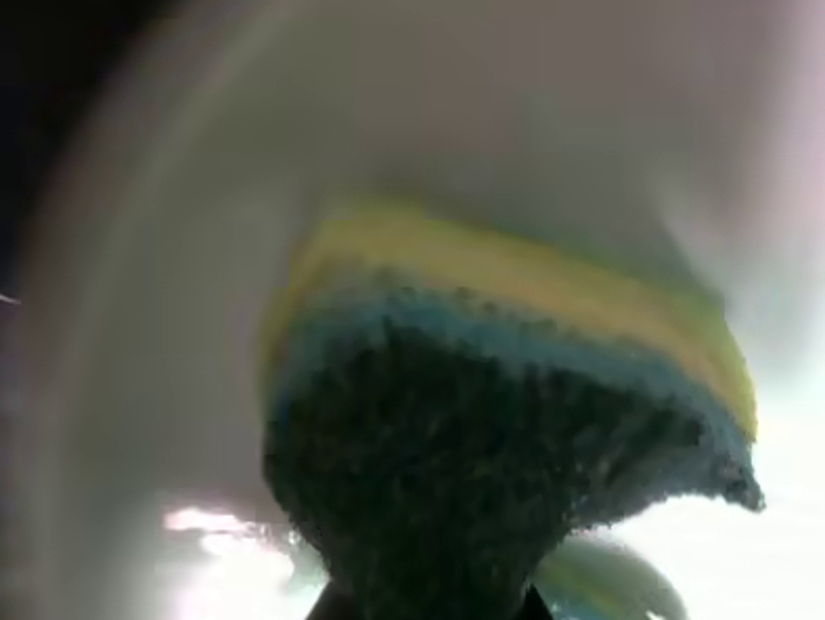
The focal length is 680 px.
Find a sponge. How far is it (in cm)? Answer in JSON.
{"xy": [509, 390], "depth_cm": 7.7}
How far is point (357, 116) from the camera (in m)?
0.079
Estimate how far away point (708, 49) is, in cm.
8.1
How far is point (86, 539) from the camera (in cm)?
9.2
